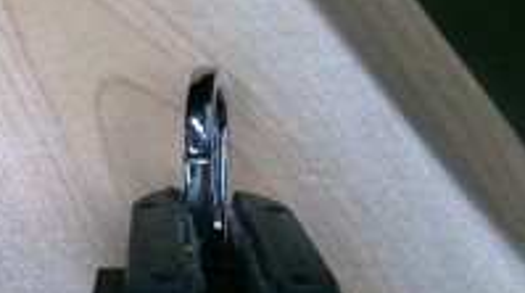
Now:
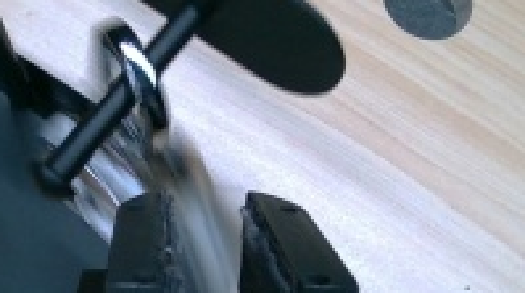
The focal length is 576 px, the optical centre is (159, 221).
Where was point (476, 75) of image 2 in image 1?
out of view
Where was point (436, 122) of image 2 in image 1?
out of view
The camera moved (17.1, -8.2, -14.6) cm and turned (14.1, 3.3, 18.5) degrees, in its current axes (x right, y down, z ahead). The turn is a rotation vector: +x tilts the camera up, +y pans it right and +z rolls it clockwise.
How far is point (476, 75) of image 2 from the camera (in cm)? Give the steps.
Same point in image 1: out of view, so can't triangulate
Depth by eye ≈ 30.3 cm
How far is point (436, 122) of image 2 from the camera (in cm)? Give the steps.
Same point in image 1: out of view, so can't triangulate
Depth by eye ≈ 29.7 cm
